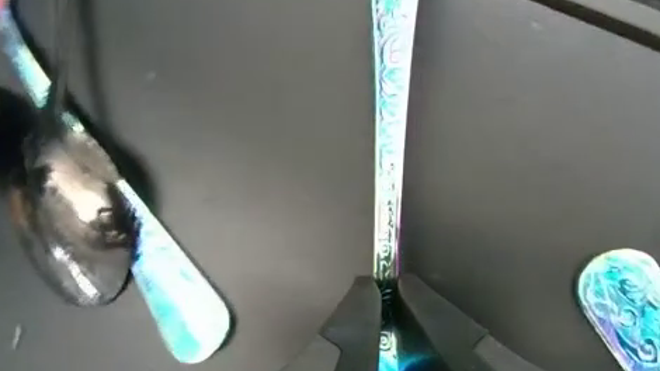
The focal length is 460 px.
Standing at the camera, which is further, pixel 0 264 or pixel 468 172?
pixel 0 264

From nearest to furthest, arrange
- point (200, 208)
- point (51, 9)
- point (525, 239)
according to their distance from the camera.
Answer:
point (525, 239), point (200, 208), point (51, 9)

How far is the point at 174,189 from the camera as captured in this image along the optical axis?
15.1 cm

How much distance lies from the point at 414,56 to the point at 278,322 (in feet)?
0.31

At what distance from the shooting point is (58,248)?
14.8cm

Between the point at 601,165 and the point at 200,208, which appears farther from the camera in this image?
the point at 200,208

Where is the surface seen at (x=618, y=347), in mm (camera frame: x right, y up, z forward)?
(80, -45, 120)

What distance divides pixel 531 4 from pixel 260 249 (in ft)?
0.37

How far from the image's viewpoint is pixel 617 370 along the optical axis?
0.12 m

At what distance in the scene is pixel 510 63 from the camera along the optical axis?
0.460 feet

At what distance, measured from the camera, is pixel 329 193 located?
5.64 inches

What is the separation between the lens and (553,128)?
13.4 centimetres

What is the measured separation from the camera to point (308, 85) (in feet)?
0.50

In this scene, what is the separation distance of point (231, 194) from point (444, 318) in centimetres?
9.0

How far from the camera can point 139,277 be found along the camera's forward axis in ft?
0.48

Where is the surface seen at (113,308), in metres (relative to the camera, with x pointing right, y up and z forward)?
(-0.071, -0.041, 0.148)
